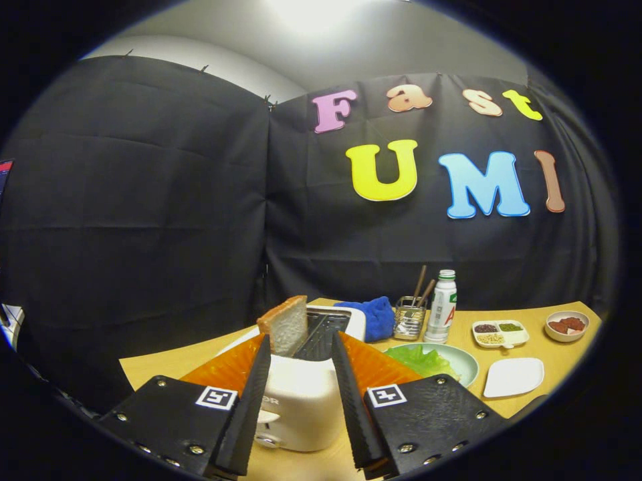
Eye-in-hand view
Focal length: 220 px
sensor-to-pale green plate located at (466, 364) distance - 0.273 meters.
distance from camera to the white toaster located at (300, 401) - 0.109 meters.
which farther the bottle located at (443, 307) vs the blue cloth located at (378, 316) - The blue cloth.
the surface at (453, 237) distance from viewpoint - 0.738 meters.
the surface at (262, 129) depth value - 1.117 meters.
camera range to the surface at (489, 264) - 0.659 meters.
